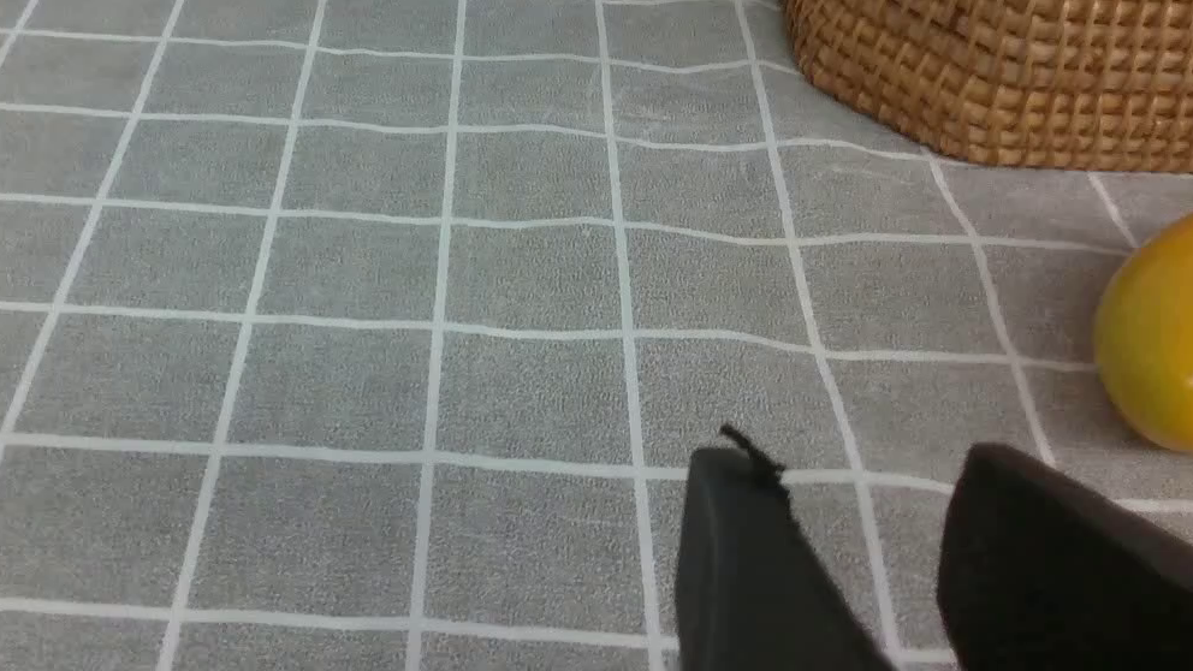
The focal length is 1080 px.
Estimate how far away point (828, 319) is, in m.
0.281
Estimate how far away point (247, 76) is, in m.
0.343
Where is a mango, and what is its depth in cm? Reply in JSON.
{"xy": [1156, 339], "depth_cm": 23.1}
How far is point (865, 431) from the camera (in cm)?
25.7
